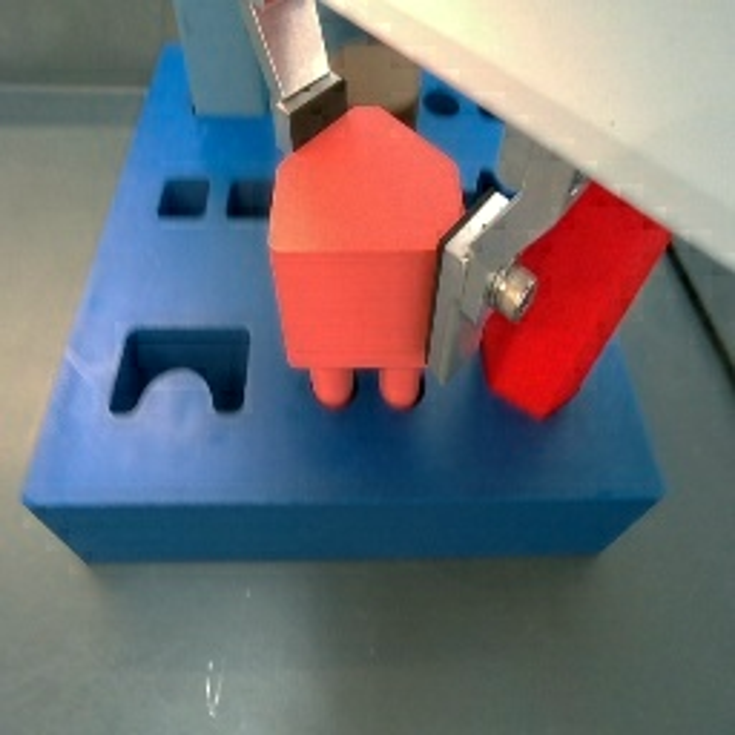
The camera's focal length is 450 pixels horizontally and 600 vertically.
**Range to point (268, 354)? Roughly is fine.**
Estimated at 7 inches.

**depth of the bright red post located at (575, 302)
Roughly is fine.**
5 inches, roughly.

**Given the blue board located at (317, 475) and point (119, 271), return the one farther from the camera.**
Point (119, 271) lies farther out.

**Give an estimate of the distance between the bright red post located at (575, 302) and the blue board located at (317, 475). Roughly is fine.**
I'd say 4 inches.

**If I drew a straight line from point (578, 701) to point (389, 535), how long would it be? Roughly is fine.**
Straight line: 4 inches.

**Find the distance between point (55, 219) and the camera. Roughly is fine.**
11 inches from the camera.

**Is point (578, 701) at less than 3 inches from the camera? (Y/N)**
N

**So how far away from us is point (205, 239) in this picture? Roughly is fine.**
Around 8 inches.

